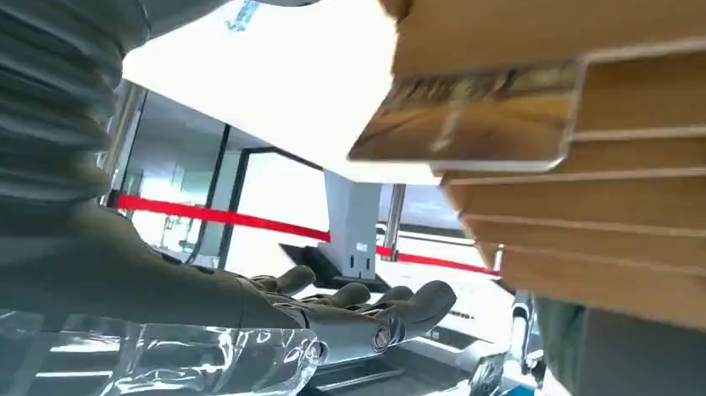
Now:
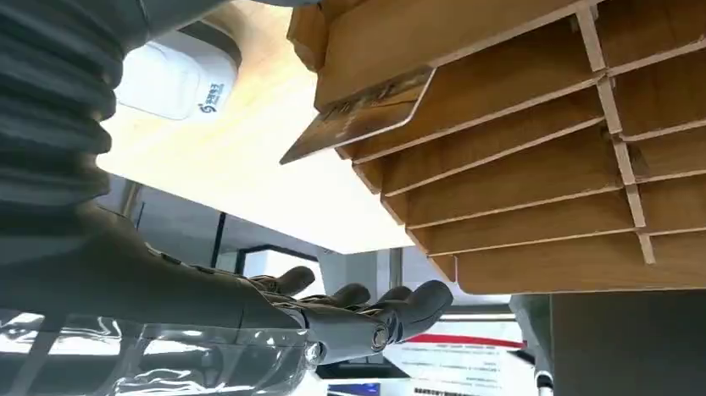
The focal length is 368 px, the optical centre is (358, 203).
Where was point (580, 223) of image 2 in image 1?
[677, 255]
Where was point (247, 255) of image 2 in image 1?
[251, 156]
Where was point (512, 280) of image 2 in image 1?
[562, 284]
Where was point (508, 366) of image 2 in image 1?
[486, 294]
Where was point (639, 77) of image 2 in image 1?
out of view
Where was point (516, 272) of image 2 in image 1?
[570, 278]
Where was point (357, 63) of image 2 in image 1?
[461, 24]
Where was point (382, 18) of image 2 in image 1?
out of view
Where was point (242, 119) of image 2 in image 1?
[273, 39]
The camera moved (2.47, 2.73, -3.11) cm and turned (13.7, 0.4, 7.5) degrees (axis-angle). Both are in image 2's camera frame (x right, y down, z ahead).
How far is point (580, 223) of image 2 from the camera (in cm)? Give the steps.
Same point in image 1: (677, 255)
Lens distortion: small
Corrected for the turn = (677, 255) rotated by (-13.7, -0.4, -7.5) degrees = (699, 303)
Parallax in x = 699 - 580 = 119 px
Pixels from centre = 699 - 358 = 341 px
Depth = (focal length * move right - pixels from centre * move ahead) / parallax = (368 * 2.47 - 341 * (-3.11)) / 119 = (908.96 - (-1060.51)) / 119 = 1969.47 / 119 = 16.6 cm
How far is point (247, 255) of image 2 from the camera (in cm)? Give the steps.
Same point in image 1: (251, 156)
Lens distortion: small
Corrected for the turn = (251, 156) rotated by (-13.7, -0.4, -7.5) degrees = (248, 259)
Parallax in y = 259 - 255 = 4 px, too small to triangulate
Estimated depth: about 378.6 cm
